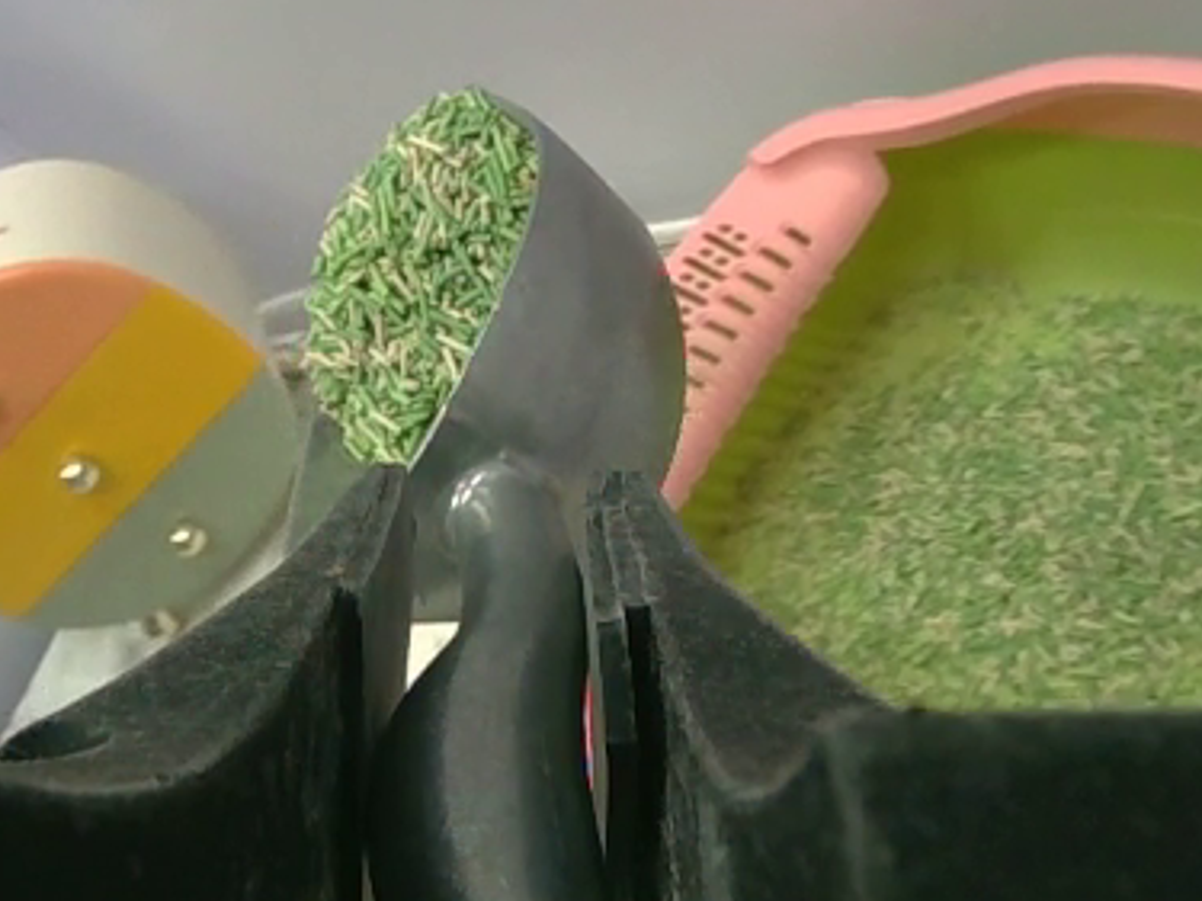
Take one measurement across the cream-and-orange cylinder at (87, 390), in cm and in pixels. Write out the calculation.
Physical size ≈ 27.0 cm
Opposite edges: (18, 614), (151, 186)
Size in pixels = √((151 − 18)² + (614 − 186)²) = 448 px
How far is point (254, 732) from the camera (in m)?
0.07
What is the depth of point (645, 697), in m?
0.09
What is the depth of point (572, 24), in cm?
60.2
